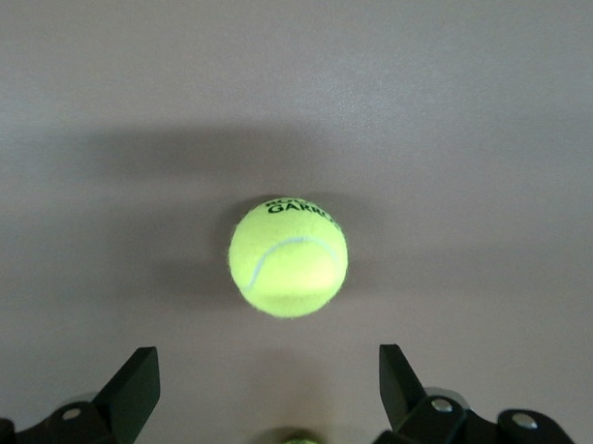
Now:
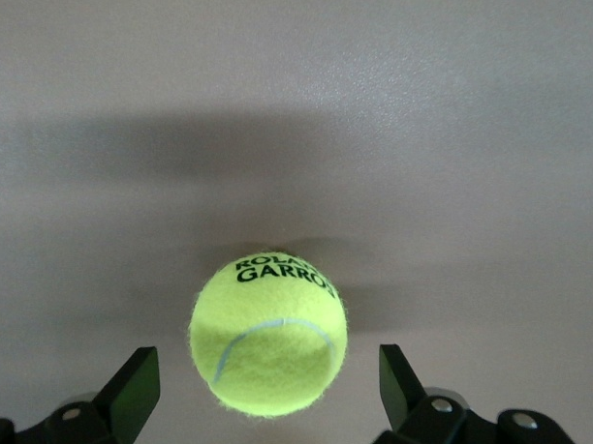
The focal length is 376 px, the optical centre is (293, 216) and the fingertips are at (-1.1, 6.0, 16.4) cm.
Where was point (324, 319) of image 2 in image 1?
[331, 242]
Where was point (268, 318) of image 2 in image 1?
[292, 236]
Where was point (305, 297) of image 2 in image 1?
[318, 224]
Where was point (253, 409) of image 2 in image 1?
[277, 308]
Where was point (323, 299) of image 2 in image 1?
[331, 228]
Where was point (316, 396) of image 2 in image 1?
[324, 302]
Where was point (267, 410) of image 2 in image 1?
[288, 310]
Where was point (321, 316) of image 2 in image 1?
[329, 239]
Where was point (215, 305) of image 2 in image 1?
[252, 229]
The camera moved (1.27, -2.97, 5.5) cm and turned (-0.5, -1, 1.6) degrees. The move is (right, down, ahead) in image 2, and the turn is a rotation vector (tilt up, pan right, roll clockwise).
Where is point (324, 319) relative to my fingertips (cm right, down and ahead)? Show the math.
Same point in image 1: (331, 242)
Lens distortion: small
Without the rotation = (331, 242) rotated by (0.5, 1, -1.6) degrees = (338, 238)
Shift in y = 238 − 319 = -81 px
Pixels from centre = 238 − 216 = 22 px
Depth = (focal length × move down − pixels from centre × move ahead) ÷ shift = (376 × (-2.97) − 22 × 5.5) ÷ (-81) = (-1116.72 − 121) ÷ (-81) = -1237.72 ÷ (-81) = 15.3 cm
Right of the camera = (x − centre x) × depth ÷ focal length = (324 − 293) × 15.3 ÷ 376 = 1.3 cm
Down from the camera = (y − centre y) × depth ÷ focal length = (319 − 216) × 15.3 ÷ 376 = 4.2 cm
Offset = (right, down, depth) − fingertips = (1.3, 4.2, 15.3) − (-1.1, 6.0, 16.4) = (2.4, -1.8, -1.1) cm
Between the fingers? no
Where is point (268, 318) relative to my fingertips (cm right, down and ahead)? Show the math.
Same point in image 1: (292, 236)
Lens distortion: small
Without the rotation = (292, 236) rotated by (0.5, 1, -1.6) degrees = (299, 233)
Shift in y = 233 − 318 = -85 px
Pixels from centre = 233 − 216 = 17 px
Depth = (focal length × move down − pixels from centre × move ahead) ÷ shift = (376 × (-2.97) − 17 × 5.5) ÷ (-85) = (-1116.72 − 93.5) ÷ (-85) = -1210.22 ÷ (-85) = 14.2 cm
Right of the camera = (x − centre x) × depth ÷ focal length = (268 − 293) × 14.2 ÷ 376 = -0.9 cm
Down from the camera = (y − centre y) × depth ÷ focal length = (318 − 216) × 14.2 ÷ 376 = 3.9 cm
Offset = (right, down, depth) − fingertips = (-0.9, 3.9, 14.2) − (-1.1, 6.0, 16.4) = (0.2, -2.1, -2.2) cm
Between the fingers? no
